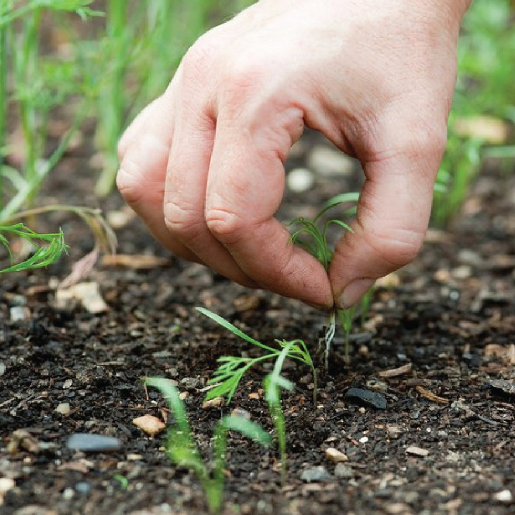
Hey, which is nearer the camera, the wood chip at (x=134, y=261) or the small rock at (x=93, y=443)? The small rock
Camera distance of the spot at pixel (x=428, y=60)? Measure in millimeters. 331 mm
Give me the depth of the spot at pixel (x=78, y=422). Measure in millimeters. 339 mm
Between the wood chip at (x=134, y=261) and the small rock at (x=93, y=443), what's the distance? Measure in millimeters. 159 mm
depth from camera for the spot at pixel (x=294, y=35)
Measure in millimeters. 318 mm
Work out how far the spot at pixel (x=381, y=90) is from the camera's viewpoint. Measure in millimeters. 324 mm
